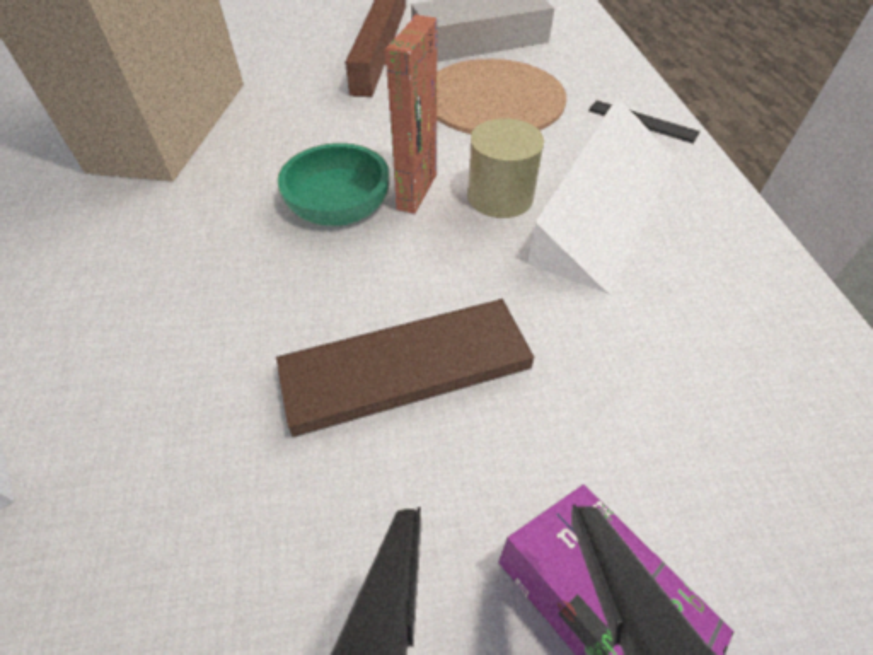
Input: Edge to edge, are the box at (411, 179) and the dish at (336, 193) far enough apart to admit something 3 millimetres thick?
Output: Yes.
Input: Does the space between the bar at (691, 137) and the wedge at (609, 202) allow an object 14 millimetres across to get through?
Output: Yes.
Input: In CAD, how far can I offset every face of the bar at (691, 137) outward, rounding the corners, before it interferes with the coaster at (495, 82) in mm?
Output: 15 millimetres.
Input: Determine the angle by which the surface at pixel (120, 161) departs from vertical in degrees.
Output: 0 deg.
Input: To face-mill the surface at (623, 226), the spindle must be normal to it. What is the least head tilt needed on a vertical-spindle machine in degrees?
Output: 32 deg.
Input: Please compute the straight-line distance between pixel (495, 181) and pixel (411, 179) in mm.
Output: 43 millimetres.
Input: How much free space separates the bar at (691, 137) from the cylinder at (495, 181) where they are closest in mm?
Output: 92 millimetres.
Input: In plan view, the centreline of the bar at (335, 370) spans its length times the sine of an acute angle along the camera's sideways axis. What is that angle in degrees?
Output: 72 deg.
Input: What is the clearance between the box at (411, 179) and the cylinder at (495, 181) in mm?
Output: 21 millimetres.
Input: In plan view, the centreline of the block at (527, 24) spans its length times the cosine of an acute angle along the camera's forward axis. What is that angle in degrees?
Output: 70 deg.
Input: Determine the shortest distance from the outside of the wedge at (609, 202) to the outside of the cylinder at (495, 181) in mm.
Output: 16 millimetres.
